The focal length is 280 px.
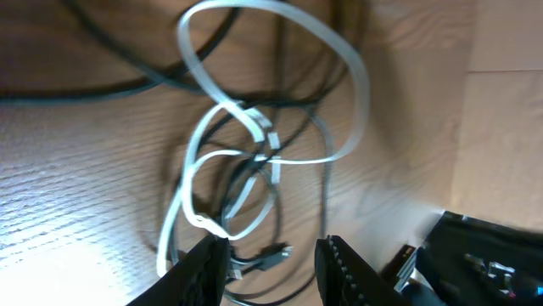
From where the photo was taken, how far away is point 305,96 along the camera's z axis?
0.824ft

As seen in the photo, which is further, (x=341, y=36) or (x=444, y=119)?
(x=444, y=119)

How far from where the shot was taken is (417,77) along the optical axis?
0.452 meters

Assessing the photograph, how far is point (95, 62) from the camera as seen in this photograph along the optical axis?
13.2 cm

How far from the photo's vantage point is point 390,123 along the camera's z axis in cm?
40.5

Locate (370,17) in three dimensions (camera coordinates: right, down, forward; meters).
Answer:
(0.109, -0.154, 0.310)

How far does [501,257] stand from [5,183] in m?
0.215

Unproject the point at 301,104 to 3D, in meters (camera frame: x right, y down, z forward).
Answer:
(0.025, -0.045, 0.250)

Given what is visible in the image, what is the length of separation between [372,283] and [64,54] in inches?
5.98

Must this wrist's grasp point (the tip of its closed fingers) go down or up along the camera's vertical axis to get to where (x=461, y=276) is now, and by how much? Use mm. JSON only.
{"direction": "down", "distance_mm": 22}

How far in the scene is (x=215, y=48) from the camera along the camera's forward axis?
17.8cm

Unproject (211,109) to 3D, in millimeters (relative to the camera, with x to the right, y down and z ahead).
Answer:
(-41, -30, 184)

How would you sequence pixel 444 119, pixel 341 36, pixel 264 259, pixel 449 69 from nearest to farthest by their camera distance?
pixel 264 259
pixel 341 36
pixel 449 69
pixel 444 119

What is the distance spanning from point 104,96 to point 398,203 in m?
0.486

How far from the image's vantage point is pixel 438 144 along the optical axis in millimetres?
619

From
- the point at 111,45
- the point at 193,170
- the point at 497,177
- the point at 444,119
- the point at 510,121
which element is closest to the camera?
the point at 111,45

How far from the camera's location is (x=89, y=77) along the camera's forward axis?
132 millimetres

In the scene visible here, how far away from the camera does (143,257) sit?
169 millimetres

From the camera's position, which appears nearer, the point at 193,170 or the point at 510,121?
the point at 193,170

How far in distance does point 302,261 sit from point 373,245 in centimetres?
19.7

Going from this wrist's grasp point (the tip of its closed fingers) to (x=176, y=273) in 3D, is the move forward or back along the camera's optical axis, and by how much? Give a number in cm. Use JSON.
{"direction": "back", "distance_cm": 2.8}

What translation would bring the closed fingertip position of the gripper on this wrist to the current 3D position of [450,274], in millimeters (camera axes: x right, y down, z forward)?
(83, 22, 31)

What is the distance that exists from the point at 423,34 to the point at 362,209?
29.7 centimetres

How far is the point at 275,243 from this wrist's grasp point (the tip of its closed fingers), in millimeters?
172

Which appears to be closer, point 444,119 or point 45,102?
point 45,102

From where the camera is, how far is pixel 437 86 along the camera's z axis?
537 mm

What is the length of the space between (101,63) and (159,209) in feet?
0.288
